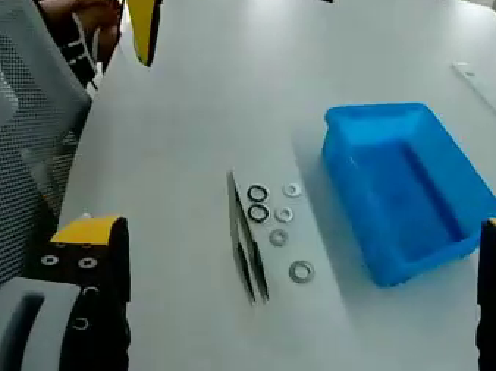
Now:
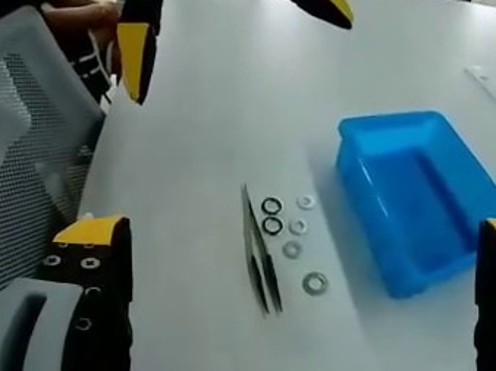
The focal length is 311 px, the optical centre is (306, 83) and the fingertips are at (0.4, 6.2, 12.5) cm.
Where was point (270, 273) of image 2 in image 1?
[256, 261]
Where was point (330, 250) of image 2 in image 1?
[316, 238]
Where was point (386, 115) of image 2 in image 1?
[373, 105]
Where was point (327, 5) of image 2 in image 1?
out of view
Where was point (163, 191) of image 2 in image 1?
[150, 179]
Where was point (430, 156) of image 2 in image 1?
[416, 148]
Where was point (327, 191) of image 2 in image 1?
[313, 179]
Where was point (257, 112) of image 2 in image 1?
[244, 100]
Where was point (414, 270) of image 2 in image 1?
[400, 260]
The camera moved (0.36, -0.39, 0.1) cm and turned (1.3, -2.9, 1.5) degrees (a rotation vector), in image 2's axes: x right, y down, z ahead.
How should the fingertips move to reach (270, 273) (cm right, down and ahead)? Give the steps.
Same point in image 1: (256, 261)
Lens distortion: too large to triangulate
Depth ~ 20.1 cm
Right of the camera ~ -2.8 cm
Down from the camera ~ 14.2 cm
Offset = (right, down, depth) - fingertips = (-2.8, 14.2, 20.1) - (0.4, 6.2, 12.5) = (-3.2, 8.0, 7.6) cm
Would closing now pinch that exact spot? no
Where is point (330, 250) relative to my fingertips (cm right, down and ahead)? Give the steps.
Same point in image 1: (316, 238)
Lens distortion: too large to triangulate
Depth ~ 22.5 cm
Right of the camera ~ 2.0 cm
Down from the camera ~ 13.4 cm
Offset = (right, down, depth) - fingertips = (2.0, 13.4, 22.5) - (0.4, 6.2, 12.5) = (1.6, 7.2, 10.0) cm
Would closing now pinch that exact spot? no
